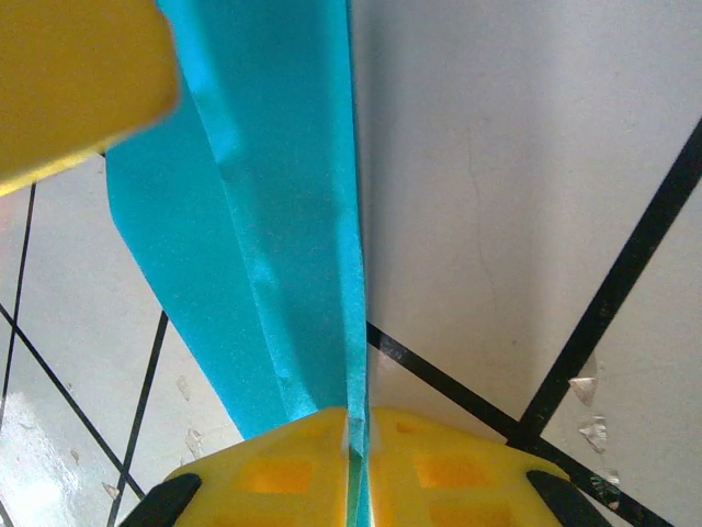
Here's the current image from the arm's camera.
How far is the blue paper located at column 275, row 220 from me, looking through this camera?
Approximately 9.8cm.
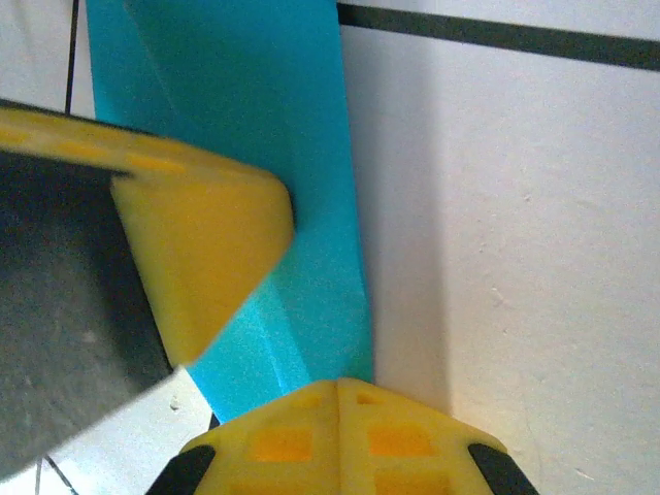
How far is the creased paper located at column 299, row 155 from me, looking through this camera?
Approximately 8.2cm.
